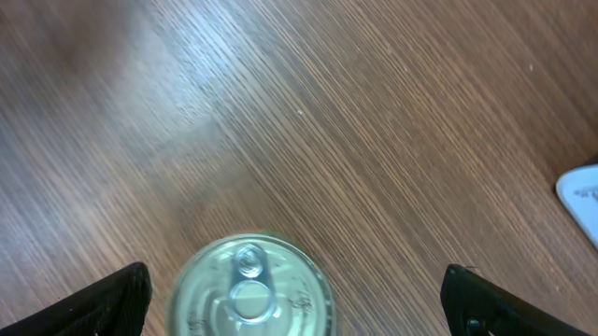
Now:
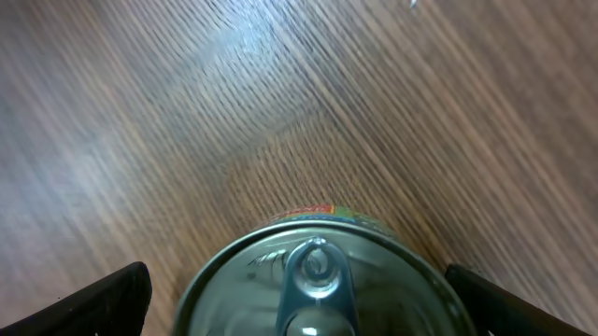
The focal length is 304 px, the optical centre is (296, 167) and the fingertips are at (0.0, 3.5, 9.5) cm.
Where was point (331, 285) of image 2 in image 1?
[257, 269]
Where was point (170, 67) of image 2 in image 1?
[153, 147]
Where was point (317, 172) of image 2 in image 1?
[247, 210]
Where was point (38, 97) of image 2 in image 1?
[55, 167]
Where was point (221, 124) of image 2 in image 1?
[187, 183]
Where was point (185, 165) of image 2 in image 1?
[162, 209]
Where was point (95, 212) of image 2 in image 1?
[97, 245]
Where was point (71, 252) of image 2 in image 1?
[75, 275]
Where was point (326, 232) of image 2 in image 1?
[253, 241]
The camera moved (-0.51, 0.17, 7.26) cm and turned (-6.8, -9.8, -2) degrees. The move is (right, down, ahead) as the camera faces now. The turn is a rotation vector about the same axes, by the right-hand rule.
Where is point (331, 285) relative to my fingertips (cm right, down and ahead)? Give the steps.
In image 1: (257, 269)
Lens distortion: small
With the camera's turn undone = (257, 269) rotated by (6.8, 9.8, 2) degrees = (307, 229)
Disparity in y = 229 − 285 = -56 px
Pixels from centre = 229 − 167 = 62 px
Depth = (focal length × move down − pixels from centre × move ahead) ÷ disparity = (304 × 0.17 − 62 × 7.26) ÷ (-56) = (51.68 − 450.12) ÷ (-56) = -398.44 ÷ (-56) = 7.1 cm
Right of the camera = (x − centre x) × depth ÷ focal length = (331 − 296) × 7.1 ÷ 304 = 0.8 cm
Down from the camera = (y − centre y) × depth ÷ focal length = (285 − 167) × 7.1 ÷ 304 = 2.8 cm
From the fingertips = (right, down, depth) − fingertips = (0.8, 2.8, 7.1) − (0.0, 3.5, 9.5) = (0.8, -0.7, -2.4) cm
Is that point where the fingertips would close? maybe
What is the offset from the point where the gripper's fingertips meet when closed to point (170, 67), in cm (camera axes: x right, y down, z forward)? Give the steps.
In image 1: (153, 147)
Lens distortion: small
With the camera's turn undone = (153, 147) rotated by (6.8, 9.8, 2) degrees = (212, 109)
Disparity in x = 212 − 170 = 42 px
Pixels from centre = 212 − 296 = -84 px
Depth = (focal length × move right − pixels from centre × move ahead) ÷ disparity = (304 × (-0.51) − (-84) × 7.26) ÷ 42 = (-155.04 − (-609.84)) ÷ 42 = 454.8 ÷ 42 = 10.8 cm
Right of the camera = (x − centre x) × depth ÷ focal length = (170 − 296) × 10.8 ÷ 304 = -4.5 cm
Down from the camera = (y − centre y) × depth ÷ focal length = (67 − 167) × 10.8 ÷ 304 = -3.6 cm
From the fingertips = (right, down, depth) − fingertips = (-4.5, -3.6, 10.8) − (0.0, 3.5, 9.5) = (-4.5, -7.1, 1.3) cm
Is that point where the fingertips would close? no
